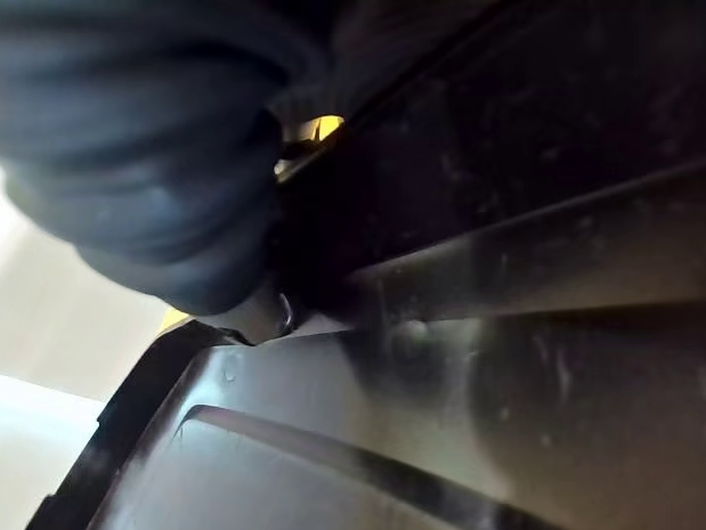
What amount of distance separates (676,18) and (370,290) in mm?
71

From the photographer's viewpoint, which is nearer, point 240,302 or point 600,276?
point 600,276

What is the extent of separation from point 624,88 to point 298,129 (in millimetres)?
69

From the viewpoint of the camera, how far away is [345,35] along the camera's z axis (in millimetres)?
64

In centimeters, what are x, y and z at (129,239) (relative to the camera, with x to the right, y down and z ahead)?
(-4.2, -0.5, 6.6)

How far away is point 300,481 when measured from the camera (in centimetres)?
9.1

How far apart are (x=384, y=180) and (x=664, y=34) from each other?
5.1 centimetres

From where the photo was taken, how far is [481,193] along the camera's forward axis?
7.3 cm

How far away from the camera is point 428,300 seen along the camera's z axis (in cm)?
7.8

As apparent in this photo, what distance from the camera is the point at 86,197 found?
5.9 cm

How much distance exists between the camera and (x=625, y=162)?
0.192 ft

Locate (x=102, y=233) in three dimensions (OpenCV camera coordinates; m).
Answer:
(-0.046, -0.006, 0.064)

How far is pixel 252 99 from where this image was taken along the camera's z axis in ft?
0.20

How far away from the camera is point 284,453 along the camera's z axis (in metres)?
0.09

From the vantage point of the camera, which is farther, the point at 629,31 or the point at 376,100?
the point at 376,100

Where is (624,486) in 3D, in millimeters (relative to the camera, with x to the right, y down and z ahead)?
(32, 27, 43)

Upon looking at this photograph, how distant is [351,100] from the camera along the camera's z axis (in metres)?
0.08

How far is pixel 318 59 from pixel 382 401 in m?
0.07

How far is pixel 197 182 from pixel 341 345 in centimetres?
5.3

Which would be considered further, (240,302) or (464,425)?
(240,302)
